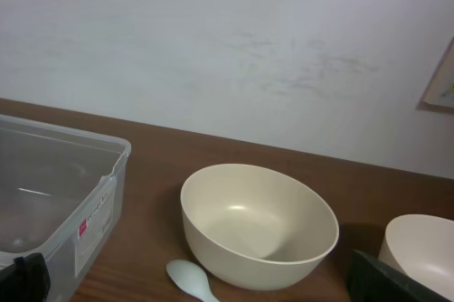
<question>To fix the centring error on the container at 33,202, should the camera be rotated left or right?
(1) right
(2) left</question>
<answer>2</answer>
<question>To keep the part of the container at 33,202 in the shot while discarding one half, left or right, which half goes?
(1) left
(2) right</question>
<answer>2</answer>
